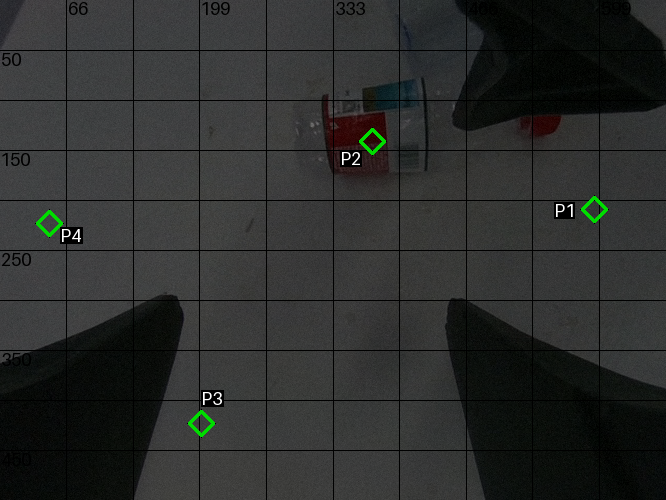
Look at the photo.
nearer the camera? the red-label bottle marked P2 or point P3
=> the red-label bottle marked P2
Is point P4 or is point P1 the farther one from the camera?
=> point P4
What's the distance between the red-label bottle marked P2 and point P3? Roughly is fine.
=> 0.25 m
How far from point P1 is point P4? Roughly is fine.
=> 0.45 m
